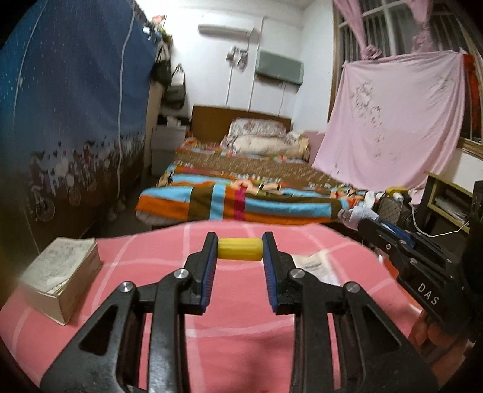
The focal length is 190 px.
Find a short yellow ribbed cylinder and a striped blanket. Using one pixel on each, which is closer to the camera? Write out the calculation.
Short yellow ribbed cylinder: pixel (240, 248), depth ≈ 10.9 cm
Striped blanket: pixel (241, 199), depth ≈ 67.0 cm
Depths: 10.9 < 67.0
Closer: short yellow ribbed cylinder
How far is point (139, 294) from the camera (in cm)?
6.3
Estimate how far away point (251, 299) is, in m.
0.183
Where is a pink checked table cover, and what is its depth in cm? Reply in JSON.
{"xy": [235, 305], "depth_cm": 17.3}
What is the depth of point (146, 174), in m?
2.007
